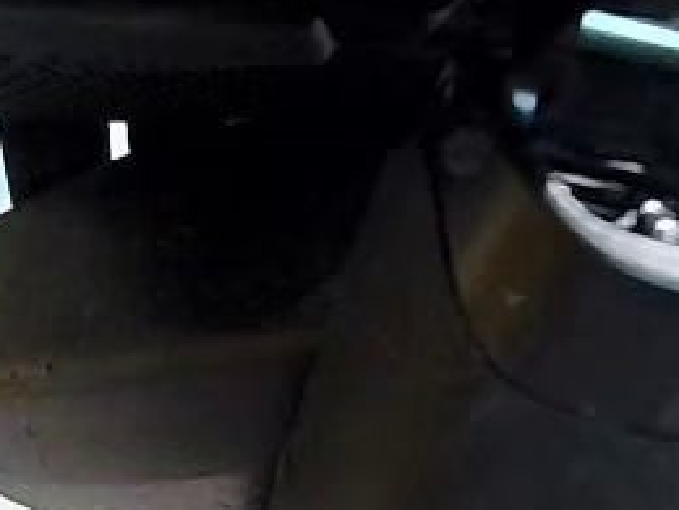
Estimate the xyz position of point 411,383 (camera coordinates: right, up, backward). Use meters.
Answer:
(0.007, -0.013, -0.082)

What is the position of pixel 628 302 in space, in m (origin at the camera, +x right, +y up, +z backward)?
(0.025, -0.004, -0.073)

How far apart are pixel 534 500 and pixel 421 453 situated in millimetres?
12

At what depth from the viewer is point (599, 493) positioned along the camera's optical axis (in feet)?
0.273

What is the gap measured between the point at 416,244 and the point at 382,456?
24 mm

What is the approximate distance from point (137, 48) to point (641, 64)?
0.044 meters

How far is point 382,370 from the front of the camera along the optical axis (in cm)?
8.5

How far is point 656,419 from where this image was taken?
7.9 centimetres

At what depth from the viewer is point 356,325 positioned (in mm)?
87

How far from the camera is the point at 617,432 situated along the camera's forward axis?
0.079m

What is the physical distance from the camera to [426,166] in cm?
8.0

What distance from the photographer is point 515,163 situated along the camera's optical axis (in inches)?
2.87

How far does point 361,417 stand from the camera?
0.087 m

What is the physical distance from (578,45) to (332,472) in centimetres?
5.2

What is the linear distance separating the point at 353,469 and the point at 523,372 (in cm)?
2.4

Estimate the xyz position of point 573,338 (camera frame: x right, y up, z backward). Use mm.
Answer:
(21, -8, -75)

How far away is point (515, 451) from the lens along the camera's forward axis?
80 mm
